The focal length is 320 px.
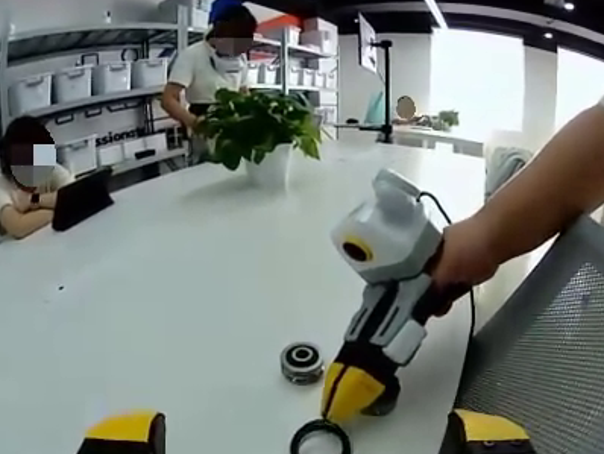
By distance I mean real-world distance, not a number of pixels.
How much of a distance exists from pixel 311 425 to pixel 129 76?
8.282 feet

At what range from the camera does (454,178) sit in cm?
106.8

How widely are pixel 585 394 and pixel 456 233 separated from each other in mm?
172

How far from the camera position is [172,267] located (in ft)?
1.65

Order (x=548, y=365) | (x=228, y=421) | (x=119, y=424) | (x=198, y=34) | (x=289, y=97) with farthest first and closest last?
1. (x=198, y=34)
2. (x=289, y=97)
3. (x=228, y=421)
4. (x=548, y=365)
5. (x=119, y=424)

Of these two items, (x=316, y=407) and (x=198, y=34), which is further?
(x=198, y=34)

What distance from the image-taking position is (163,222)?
71.4cm

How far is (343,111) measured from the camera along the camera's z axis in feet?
17.55

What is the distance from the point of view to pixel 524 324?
251 millimetres

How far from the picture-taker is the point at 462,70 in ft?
14.36

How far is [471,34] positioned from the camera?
4.13m

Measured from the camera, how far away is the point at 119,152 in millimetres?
2292

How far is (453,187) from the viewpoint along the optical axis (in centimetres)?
93.9

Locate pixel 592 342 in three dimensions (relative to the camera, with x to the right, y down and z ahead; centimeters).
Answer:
(21.3, 7.5, 15.1)

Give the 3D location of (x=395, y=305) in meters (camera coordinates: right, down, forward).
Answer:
(0.073, 0.061, 0.238)

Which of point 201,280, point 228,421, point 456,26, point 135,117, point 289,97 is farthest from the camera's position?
point 456,26

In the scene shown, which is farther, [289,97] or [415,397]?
[289,97]

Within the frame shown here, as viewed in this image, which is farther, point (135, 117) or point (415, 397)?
point (135, 117)

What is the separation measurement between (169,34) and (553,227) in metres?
3.04

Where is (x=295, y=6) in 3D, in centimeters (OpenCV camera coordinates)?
(-15.7, -340.7, 410.0)

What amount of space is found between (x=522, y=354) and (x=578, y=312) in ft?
0.23

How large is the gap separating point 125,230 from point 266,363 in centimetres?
56.5

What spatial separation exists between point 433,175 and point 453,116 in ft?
10.44
